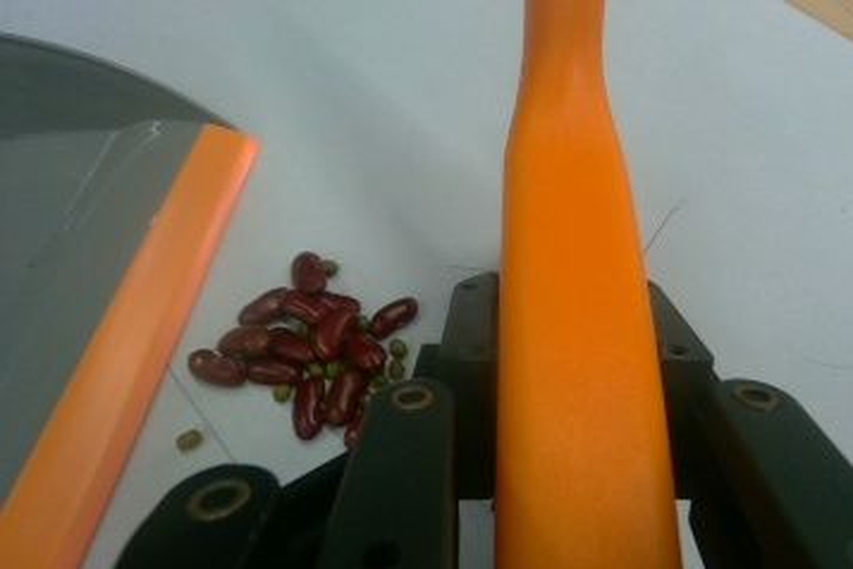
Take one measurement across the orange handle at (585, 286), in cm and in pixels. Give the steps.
True span ≈ 2.3 cm
Opposite edges: (500, 286), (646, 286)
Span in pixels = 646 − 500 = 146 px
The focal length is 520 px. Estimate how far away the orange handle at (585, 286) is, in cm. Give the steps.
Depth = focal length × true span ÷ span in pixels = 520 × 2.3 ÷ 146 = 8.2 cm
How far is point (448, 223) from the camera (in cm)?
16.7
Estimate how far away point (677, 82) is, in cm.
21.4
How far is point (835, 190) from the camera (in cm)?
19.4
